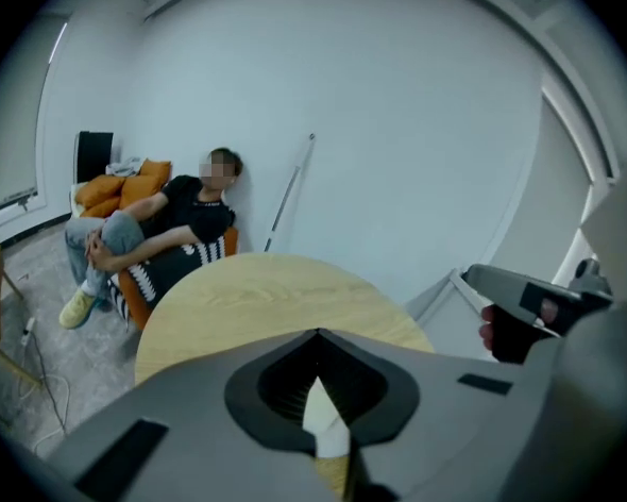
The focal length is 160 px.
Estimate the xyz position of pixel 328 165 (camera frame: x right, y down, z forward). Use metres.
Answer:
(0.070, -0.399, 0.693)

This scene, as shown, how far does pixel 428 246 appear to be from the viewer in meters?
0.717

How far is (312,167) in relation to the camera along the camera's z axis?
0.711 m

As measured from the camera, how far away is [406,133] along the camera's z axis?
0.561m

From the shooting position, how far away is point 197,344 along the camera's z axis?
177mm

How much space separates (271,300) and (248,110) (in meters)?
0.945

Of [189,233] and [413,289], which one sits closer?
[189,233]

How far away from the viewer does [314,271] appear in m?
0.464

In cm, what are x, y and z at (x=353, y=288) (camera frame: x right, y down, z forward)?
(11.5, 11.0, 44.8)

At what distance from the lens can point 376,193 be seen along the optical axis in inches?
27.21

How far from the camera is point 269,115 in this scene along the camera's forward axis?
650 millimetres

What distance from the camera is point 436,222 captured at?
66.8 cm

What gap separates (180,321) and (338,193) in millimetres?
734

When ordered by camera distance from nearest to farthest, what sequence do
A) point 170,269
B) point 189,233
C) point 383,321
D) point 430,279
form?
point 383,321 < point 170,269 < point 189,233 < point 430,279

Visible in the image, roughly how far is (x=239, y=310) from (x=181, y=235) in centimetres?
53.6

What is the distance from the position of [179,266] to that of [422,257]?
1.120 meters

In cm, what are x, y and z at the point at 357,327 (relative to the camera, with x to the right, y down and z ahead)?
(9.2, 16.1, 31.1)

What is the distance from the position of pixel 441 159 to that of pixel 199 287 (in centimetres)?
99.1

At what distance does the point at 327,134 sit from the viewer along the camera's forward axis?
0.641 m

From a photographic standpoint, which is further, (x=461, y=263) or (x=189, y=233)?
(x=461, y=263)

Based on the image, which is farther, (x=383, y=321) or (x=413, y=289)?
(x=413, y=289)

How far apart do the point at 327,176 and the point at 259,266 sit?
1.779 ft

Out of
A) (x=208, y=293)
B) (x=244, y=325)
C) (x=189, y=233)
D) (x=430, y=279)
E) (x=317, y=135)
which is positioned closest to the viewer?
(x=244, y=325)
